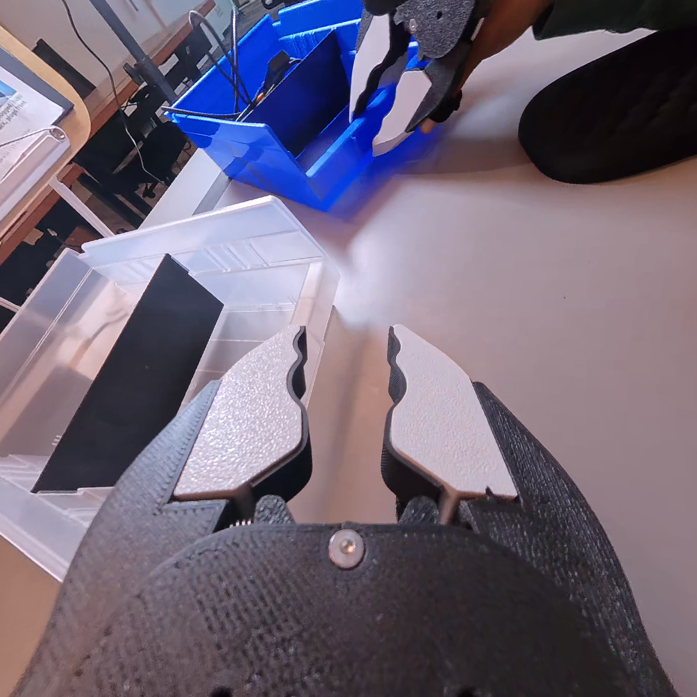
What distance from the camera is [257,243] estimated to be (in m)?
0.227

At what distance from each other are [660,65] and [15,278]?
75.22 inches

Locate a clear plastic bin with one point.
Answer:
(211, 230)

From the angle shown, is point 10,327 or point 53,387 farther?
point 53,387

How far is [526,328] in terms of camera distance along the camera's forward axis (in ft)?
0.626

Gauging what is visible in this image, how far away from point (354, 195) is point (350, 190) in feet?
0.044

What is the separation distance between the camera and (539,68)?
29.6 centimetres

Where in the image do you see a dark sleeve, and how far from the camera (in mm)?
[618,98], 218 mm

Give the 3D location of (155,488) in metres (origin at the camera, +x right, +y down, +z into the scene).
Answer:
(-0.041, 0.030, 0.062)

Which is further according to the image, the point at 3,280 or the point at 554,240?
the point at 3,280

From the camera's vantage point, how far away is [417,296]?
0.771 ft

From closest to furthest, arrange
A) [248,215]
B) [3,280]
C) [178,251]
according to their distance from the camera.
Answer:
1. [248,215]
2. [178,251]
3. [3,280]

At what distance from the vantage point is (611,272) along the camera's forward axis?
18.5cm

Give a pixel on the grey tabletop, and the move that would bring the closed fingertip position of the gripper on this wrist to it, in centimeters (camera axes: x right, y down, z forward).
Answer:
[528, 301], offset (12.2, -2.3, 5.4)

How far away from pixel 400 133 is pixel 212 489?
31.7cm

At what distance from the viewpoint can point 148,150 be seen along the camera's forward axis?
1.784 metres

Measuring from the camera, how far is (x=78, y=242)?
1.390 m

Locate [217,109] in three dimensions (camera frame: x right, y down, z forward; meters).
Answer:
(-0.192, -0.351, 0.430)

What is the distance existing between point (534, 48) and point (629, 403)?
15.35 inches

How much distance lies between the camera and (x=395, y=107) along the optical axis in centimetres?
25.8
